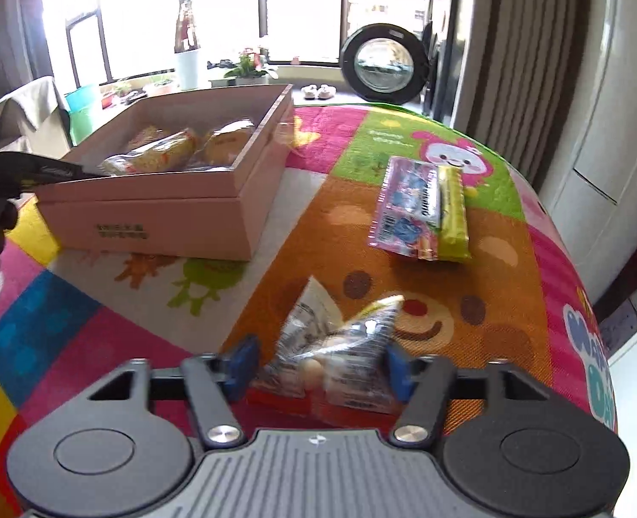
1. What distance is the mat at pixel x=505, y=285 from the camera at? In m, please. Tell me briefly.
Approximately 0.193 m.
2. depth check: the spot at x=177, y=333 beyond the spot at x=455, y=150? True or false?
False.
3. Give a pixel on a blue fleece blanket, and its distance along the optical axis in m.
I'd need a view that shows the blue fleece blanket, and this one doesn't.
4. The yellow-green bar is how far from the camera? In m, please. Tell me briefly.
The camera is 0.218 m from the yellow-green bar.
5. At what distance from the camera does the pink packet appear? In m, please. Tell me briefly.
Maybe 0.219 m.
